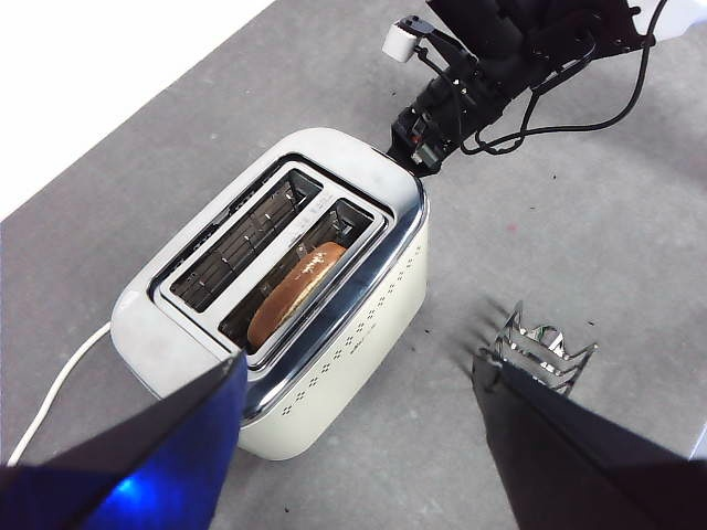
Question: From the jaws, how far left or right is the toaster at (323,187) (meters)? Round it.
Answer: 0.03 m left

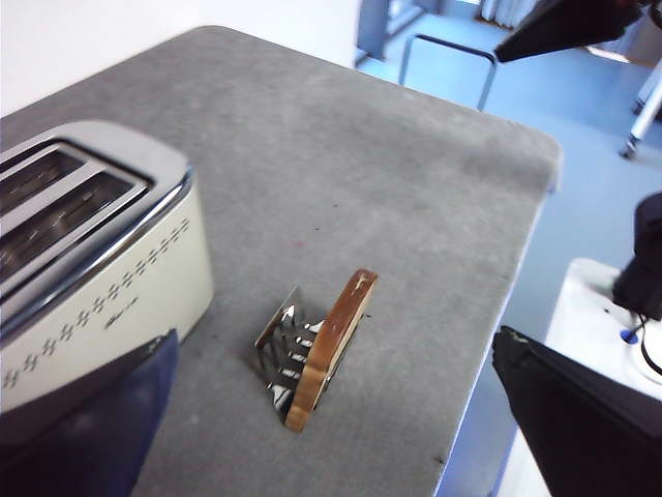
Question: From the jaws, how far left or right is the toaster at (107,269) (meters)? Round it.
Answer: 0.16 m left

